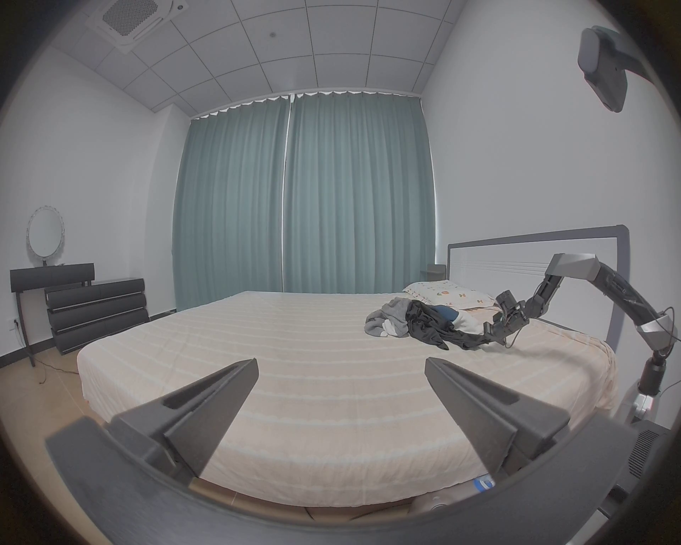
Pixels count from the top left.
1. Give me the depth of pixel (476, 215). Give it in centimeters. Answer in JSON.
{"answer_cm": 118}
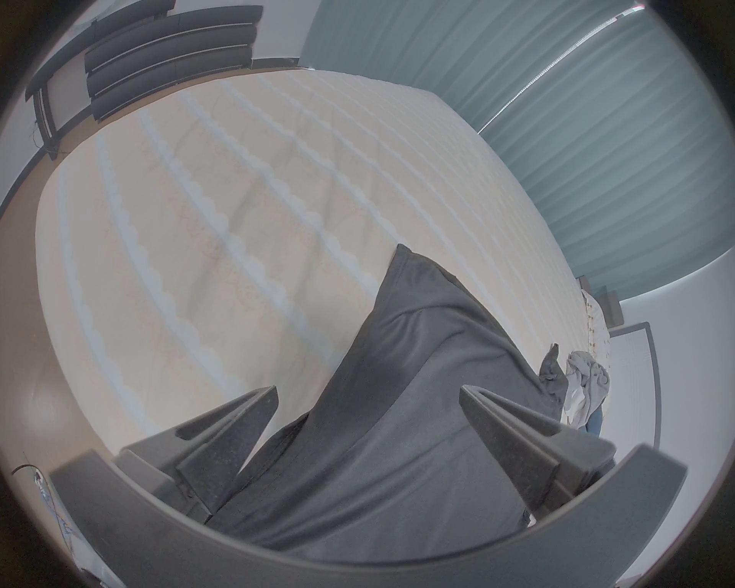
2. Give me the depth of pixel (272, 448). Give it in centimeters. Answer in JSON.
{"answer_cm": 12}
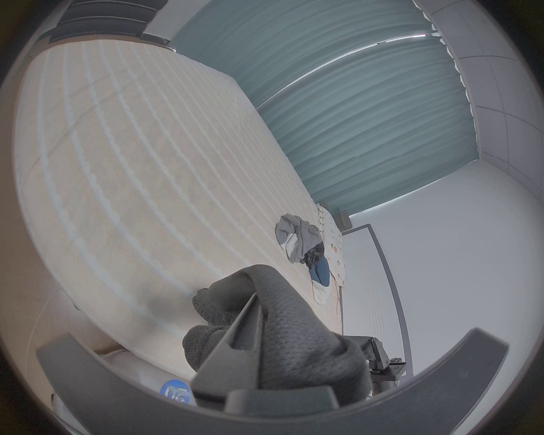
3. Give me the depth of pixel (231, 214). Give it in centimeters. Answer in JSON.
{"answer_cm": 43}
